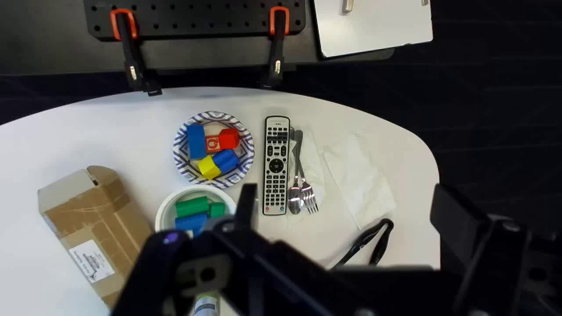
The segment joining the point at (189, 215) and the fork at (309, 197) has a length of 250 millimetres.
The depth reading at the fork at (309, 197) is 692 millimetres.
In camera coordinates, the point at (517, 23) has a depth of 1619 millimetres.
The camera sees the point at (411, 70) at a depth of 1547 millimetres.
